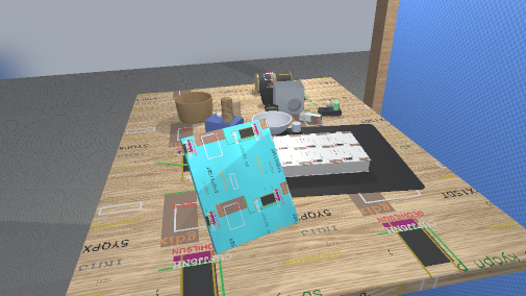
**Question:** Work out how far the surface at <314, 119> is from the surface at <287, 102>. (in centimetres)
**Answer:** 9.7 cm

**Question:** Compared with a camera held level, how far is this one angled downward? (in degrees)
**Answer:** 28°

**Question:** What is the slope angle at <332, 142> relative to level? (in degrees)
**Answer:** 0°

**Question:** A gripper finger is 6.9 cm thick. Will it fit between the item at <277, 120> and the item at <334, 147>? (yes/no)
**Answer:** no

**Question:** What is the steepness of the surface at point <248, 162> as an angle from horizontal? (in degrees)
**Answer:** 53°

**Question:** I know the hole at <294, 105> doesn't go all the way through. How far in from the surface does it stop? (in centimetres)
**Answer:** 1.8 cm

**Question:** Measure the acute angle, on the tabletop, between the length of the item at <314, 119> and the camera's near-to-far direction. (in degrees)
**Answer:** 61°

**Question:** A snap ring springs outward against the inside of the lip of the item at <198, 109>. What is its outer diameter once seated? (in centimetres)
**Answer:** 9.9 cm

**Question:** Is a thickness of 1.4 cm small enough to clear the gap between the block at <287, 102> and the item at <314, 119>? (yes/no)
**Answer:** yes

